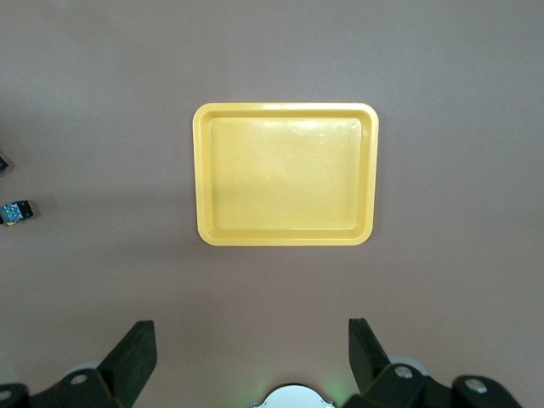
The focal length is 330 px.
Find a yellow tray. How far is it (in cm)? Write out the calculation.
Position in the image: (286, 170)
Endpoints: (195, 174), (375, 174)
Apparent size = 375 − 195 = 180 px
True size ≈ 33.3 cm
Distance from the camera = focal length × true size ÷ apparent size = 330 × 33.3 ÷ 180 = 61.0 cm
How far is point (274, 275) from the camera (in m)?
0.675
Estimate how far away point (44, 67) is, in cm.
59.5
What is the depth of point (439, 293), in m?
0.678
